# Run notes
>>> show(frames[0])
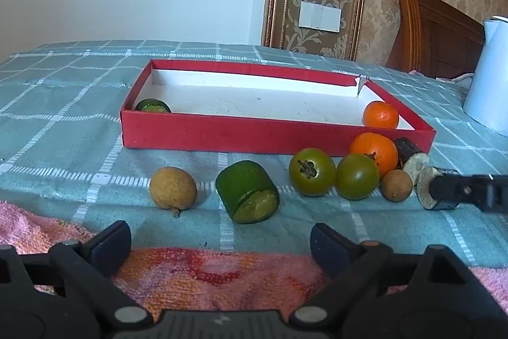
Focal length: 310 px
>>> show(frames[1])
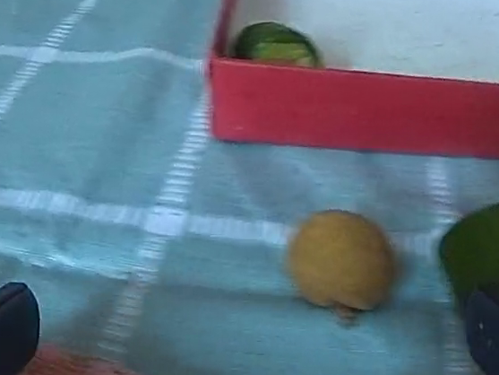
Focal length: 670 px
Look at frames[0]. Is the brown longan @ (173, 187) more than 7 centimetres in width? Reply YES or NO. NO.
